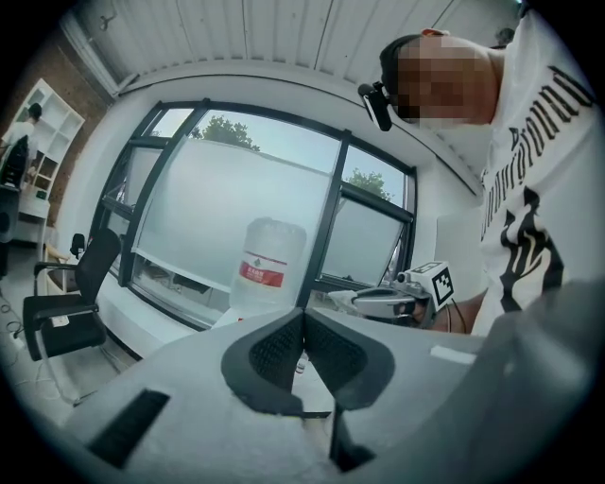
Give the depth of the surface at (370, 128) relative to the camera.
Approx. 1195 millimetres.

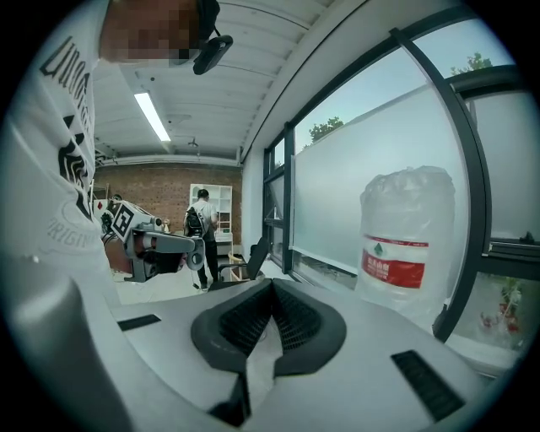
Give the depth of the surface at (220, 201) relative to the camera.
Approx. 3076 millimetres.

